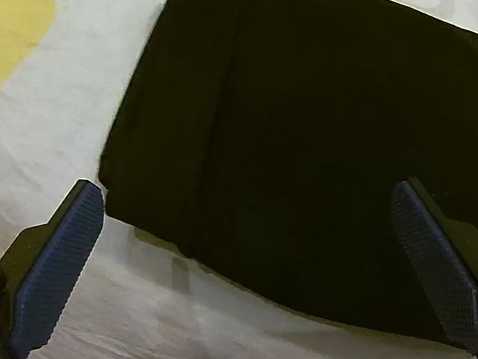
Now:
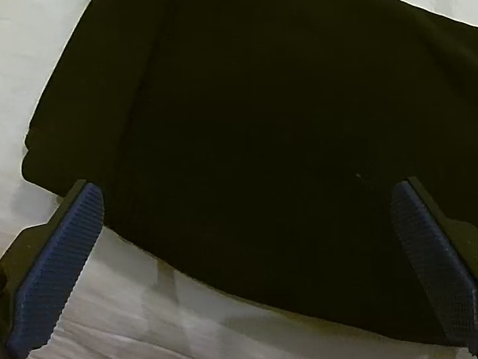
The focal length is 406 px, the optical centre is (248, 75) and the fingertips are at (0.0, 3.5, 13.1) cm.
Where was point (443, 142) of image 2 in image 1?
out of view
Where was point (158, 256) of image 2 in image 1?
[230, 278]
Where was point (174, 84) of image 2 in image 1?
[243, 115]
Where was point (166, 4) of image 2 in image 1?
[229, 34]
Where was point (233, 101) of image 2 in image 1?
[301, 129]
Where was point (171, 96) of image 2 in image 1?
[241, 127]
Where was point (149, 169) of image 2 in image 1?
[222, 199]
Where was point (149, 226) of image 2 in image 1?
[224, 253]
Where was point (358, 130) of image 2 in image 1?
[416, 152]
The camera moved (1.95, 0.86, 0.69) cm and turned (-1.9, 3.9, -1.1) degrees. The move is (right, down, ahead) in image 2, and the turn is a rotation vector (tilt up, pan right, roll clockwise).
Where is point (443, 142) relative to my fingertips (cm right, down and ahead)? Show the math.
Same point in image 1: out of view, so can't triangulate
Depth ≈ 21.1 cm
Right of the camera ≈ 11.1 cm
Down from the camera ≈ 3.8 cm
From the fingertips = (right, down, depth) − fingertips = (11.1, 3.8, 21.1) − (0.0, 3.5, 13.1) = (11.1, 0.3, 8.0) cm
Between the fingers? no
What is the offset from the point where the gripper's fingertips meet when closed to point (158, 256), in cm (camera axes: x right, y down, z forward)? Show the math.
Same point in image 1: (230, 278)
Lens distortion: too large to triangulate
Depth ≈ 16.3 cm
Right of the camera ≈ -4.0 cm
Down from the camera ≈ 7.9 cm
From the fingertips = (right, down, depth) − fingertips = (-4.0, 7.9, 16.3) − (0.0, 3.5, 13.1) = (-4.0, 4.4, 3.2) cm
Between the fingers? no
